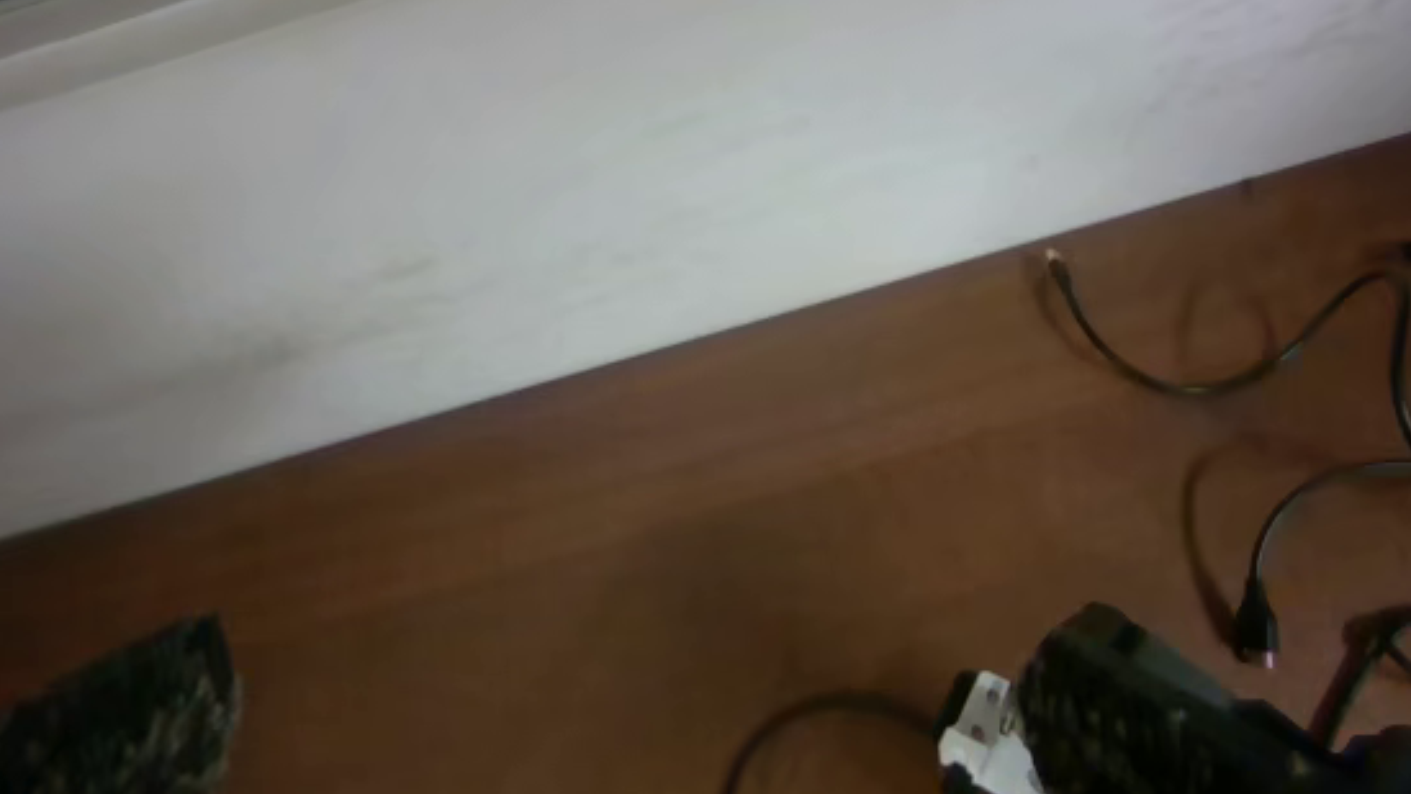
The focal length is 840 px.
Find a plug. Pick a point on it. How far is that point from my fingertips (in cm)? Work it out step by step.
Where the fingertips would meet: pixel (637, 666), depth ≈ 9.5 cm
Plug: pixel (1252, 617), depth ≈ 51.6 cm
Forward = object depth − fingertip depth = 51.6 − 9.5 = 42.1 cm
Right of the fingertips ≈ 38.0 cm
Down from the fingertips ≈ 12.0 cm
Total distance = √(forward² + right² + down²) = √(42.1² + 38.0² + 12.0²) = 58.0 cm
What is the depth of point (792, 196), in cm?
59.4
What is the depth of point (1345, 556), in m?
0.528
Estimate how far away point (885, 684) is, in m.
0.537
